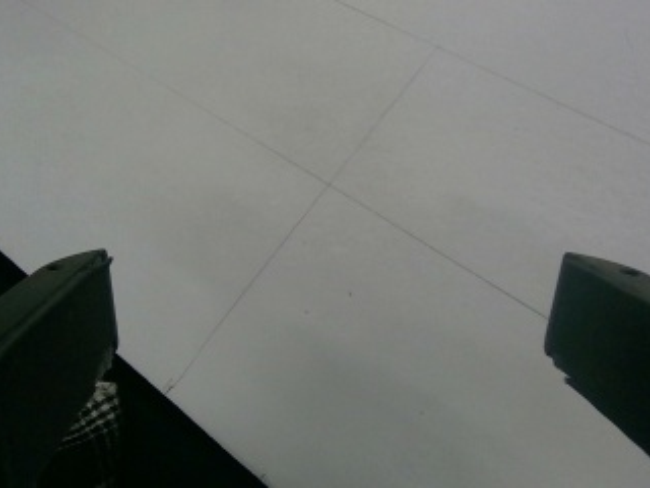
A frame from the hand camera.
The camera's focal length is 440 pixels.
Input: How far is the spot at pixel [342, 177] from where the picture was taken?
Output: About 19.8 cm.
Input: How far is the spot at pixel [384, 291] from where the picture was taken?
Output: About 18.0 cm.
Input: How far is the spot at pixel [516, 64] from where the picture was taken?
Output: About 21.8 cm.
Input: How far is the spot at pixel [124, 432] from where the picture was taken?
Output: About 16.3 cm.
Input: How far is the spot at pixel [41, 293] from where the picture was taken?
Output: About 6.8 cm.
Input: How far is the spot at pixel [510, 405] from where the picture was taken?
Output: About 16.5 cm.
Input: Now find how far the spot at pixel [342, 177] is from the spot at pixel [516, 64].
Output: 10.3 cm
Input: the spot at pixel [386, 147] further than 10 cm from cam
Write 1 for yes and 0 for no.
Output: 1
